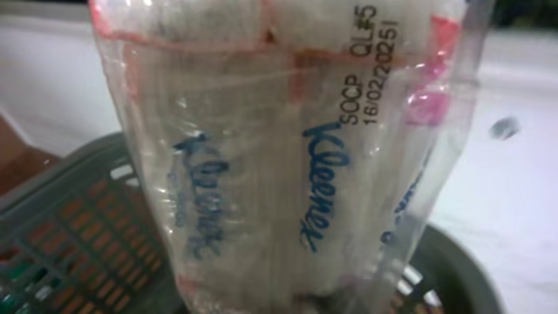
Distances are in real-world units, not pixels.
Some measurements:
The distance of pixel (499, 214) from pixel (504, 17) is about 0.192m.
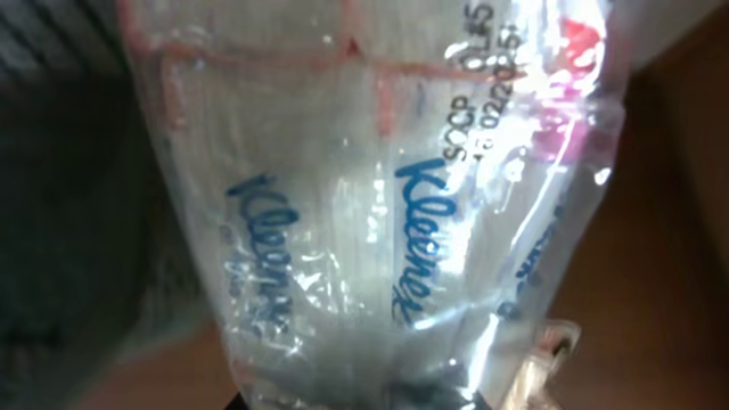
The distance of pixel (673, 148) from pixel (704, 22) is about 0.164m.
